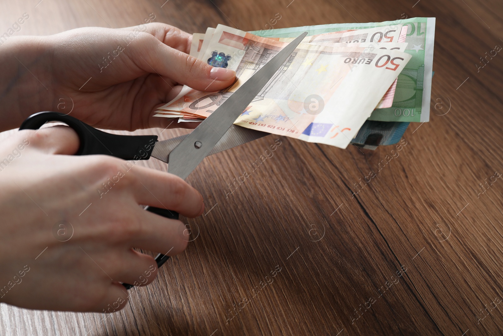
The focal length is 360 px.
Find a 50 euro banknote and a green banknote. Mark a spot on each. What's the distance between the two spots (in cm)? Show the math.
50 euro banknote: at (299, 86), depth ~ 22.1 cm
Green banknote: at (408, 76), depth ~ 20.5 cm
Difference across the image ~ 6.1 cm
Depth difference = 22.1 - 20.5 = 1.6 cm
Total distance = sqrt(difference across the image**2 + depth difference**2) = sqrt(6.1**2 + 1.6**2) = 6.3 cm
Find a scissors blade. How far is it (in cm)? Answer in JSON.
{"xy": [223, 116], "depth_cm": 18.2}
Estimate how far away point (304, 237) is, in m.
0.18
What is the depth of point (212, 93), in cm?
23.4
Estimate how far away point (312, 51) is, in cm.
23.3
